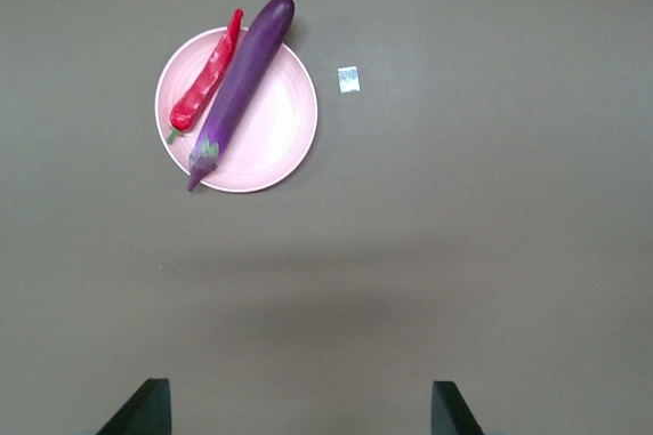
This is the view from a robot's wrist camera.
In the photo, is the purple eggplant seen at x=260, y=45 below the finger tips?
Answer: no
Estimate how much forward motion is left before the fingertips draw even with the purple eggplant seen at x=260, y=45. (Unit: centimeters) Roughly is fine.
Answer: 36 cm
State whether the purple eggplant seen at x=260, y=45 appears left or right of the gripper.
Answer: left
